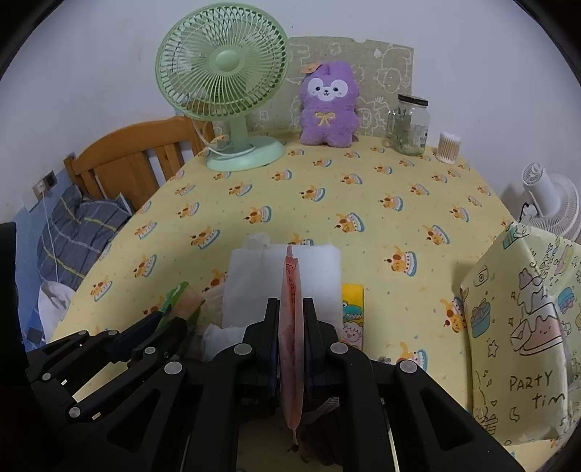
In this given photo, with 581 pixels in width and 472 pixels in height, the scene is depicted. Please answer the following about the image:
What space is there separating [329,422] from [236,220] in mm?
248

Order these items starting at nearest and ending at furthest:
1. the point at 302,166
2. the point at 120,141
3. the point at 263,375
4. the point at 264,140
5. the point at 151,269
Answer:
the point at 263,375, the point at 151,269, the point at 302,166, the point at 264,140, the point at 120,141

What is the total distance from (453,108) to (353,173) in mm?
416

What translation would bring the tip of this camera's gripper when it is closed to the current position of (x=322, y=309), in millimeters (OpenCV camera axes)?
(21, 2, 10)

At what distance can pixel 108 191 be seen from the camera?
774 millimetres

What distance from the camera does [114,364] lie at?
14.5 centimetres

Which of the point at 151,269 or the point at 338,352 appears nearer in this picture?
the point at 338,352

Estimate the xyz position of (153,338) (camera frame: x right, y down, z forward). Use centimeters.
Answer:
(-8.0, 5.3, 10.7)

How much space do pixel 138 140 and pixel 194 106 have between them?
50.9 centimetres

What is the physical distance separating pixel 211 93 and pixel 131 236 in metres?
0.248

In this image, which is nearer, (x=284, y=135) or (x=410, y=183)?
(x=410, y=183)

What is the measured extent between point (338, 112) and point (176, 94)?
322 millimetres

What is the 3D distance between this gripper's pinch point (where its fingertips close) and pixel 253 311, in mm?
31

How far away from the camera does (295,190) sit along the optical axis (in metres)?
0.328

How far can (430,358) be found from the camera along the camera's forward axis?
140 mm

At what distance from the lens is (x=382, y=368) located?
6.9 cm

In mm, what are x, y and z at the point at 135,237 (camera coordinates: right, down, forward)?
(-229, -16, 278)

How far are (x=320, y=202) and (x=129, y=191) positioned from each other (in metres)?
0.860

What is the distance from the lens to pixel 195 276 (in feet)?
0.726

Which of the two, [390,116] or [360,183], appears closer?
[360,183]

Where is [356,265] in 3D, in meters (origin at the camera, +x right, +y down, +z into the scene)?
(0.068, 0.017, 0.218)

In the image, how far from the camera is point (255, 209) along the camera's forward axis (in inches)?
11.77

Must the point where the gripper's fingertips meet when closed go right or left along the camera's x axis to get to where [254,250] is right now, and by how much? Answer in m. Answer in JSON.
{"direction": "left", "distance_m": 0.027}

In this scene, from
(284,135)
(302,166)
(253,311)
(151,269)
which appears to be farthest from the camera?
(284,135)

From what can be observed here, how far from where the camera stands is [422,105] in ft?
1.109

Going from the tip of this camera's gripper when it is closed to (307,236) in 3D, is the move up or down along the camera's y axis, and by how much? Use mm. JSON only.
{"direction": "up", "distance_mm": 50}

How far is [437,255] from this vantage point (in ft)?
0.710
